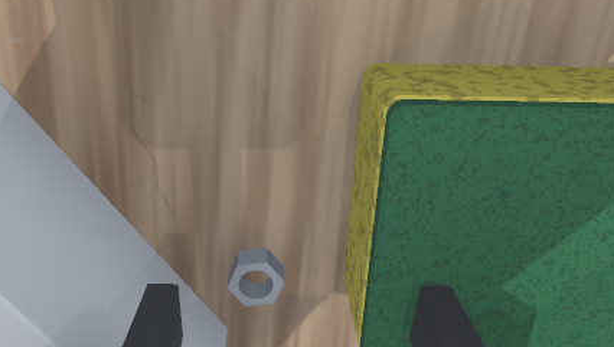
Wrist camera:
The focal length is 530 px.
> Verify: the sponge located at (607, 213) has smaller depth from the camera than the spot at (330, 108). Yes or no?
yes
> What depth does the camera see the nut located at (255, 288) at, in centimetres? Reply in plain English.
The depth is 17.6 centimetres.
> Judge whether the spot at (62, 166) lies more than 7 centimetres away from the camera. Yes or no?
yes
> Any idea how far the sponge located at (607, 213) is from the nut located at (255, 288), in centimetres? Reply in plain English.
About 10.2 centimetres, straight-line.
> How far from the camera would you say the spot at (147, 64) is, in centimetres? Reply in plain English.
14.5 centimetres.
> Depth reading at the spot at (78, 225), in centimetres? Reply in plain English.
About 14.2 centimetres from the camera.
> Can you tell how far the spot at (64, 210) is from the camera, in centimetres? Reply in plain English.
The depth is 13.9 centimetres.
